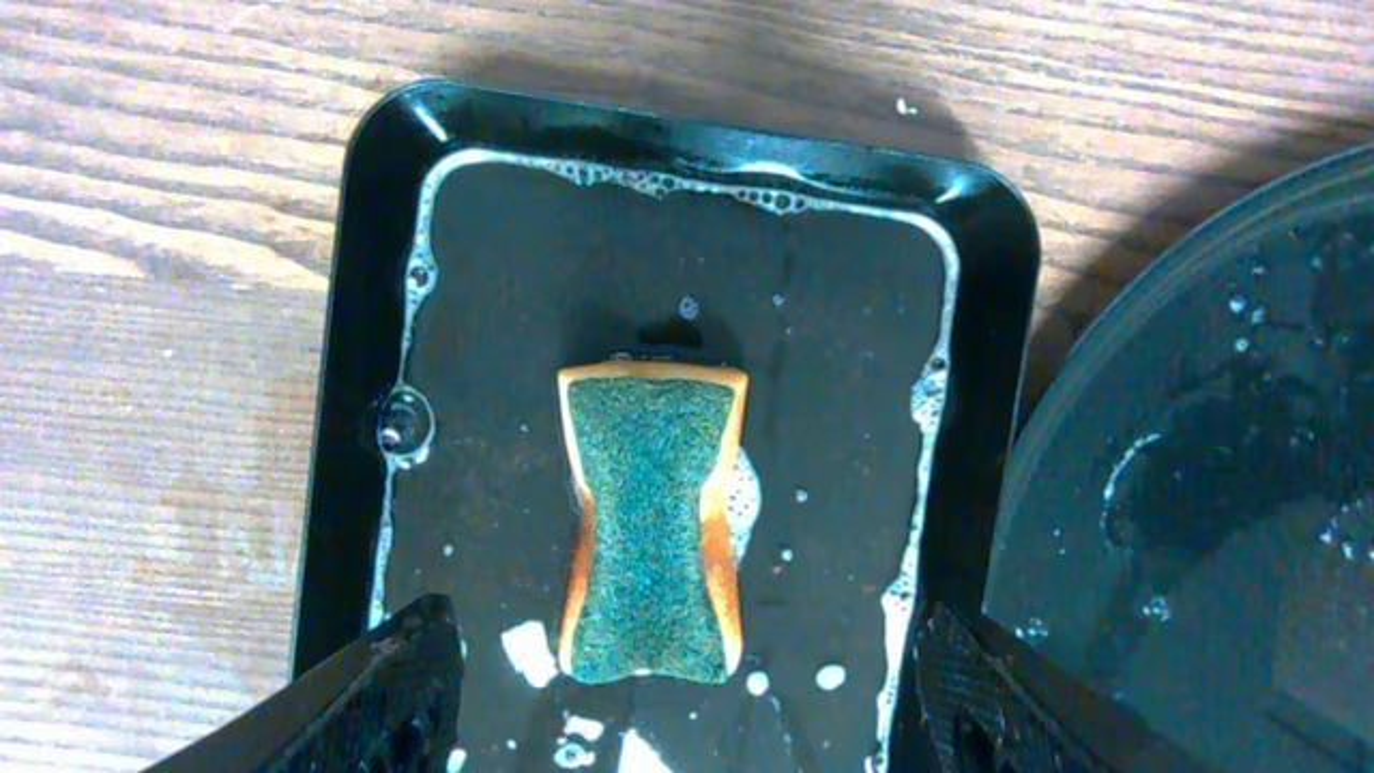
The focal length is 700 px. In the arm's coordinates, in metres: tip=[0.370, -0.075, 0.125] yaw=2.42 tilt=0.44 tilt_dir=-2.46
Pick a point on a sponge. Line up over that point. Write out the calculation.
Sponge: at (653, 522)
Going straight down, the gripper lands at: (660, 501)
Error right in the picture ≈ -0.002 m
Error up in the picture ≈ -0.006 m
Picture right, in the arm's axes = (cos(yaw), sin(yaw)) = (cos(2.42), sin(2.42)) = (-0.751, 0.661)
Picture up, in the arm's axes = (-sin(yaw), cos(yaw)) = (-0.661, -0.751)
Move = error right · picture right + error up · picture up = -0.002 · (-0.751, 0.661) + (-0.006) · (-0.661, -0.751) = (0.005, 0.003) m
Goal = tip + move = (0.370, -0.075) + (0.005, 0.003) = (0.375, -0.072) m
Length of the move = √(0.005² + 0.003²) = 0.006 m
Already lined up (within 0.02 m)? 0.006 < 0.02, so yes
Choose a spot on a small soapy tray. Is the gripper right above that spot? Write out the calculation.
Small soapy tray: at (342, 387)
Going straight down, the gripper lands at: (660, 501)
Error right in the picture ≈ -0.086 m
Error up in the picture ≈ 0.031 m
Picture right, in the arm's axes = (cos(yaw), sin(yaw)) = (cos(2.42), sin(2.42)) = (-0.751, 0.661)
Picture up, in the arm's axes = (-sin(yaw), cos(yaw)) = (-0.661, -0.751)
Move = error right · picture right + error up · picture up = -0.086 · (-0.751, 0.661) + 0.031 · (-0.661, -0.751) = (0.044, -0.080) m
Goal = tip + move = (0.370, -0.075) + (0.044, -0.080) = (0.414, -0.155) m
Length of the move = √(0.044² + (-0.080)²) = 0.091 m
Lined up (within 0.02 m)? 0.091 ≥ 0.02, so no
